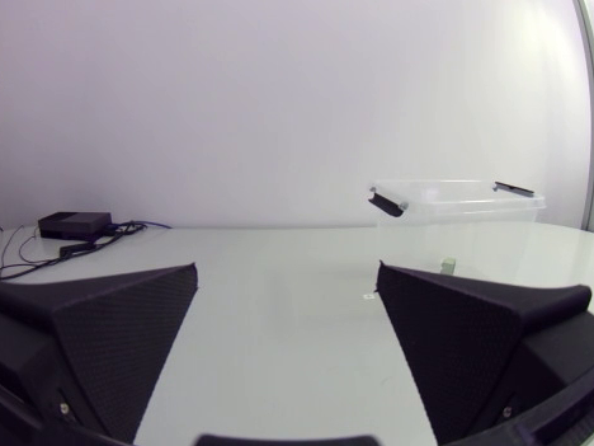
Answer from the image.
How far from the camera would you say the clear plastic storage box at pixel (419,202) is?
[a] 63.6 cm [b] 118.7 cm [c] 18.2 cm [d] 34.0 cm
d
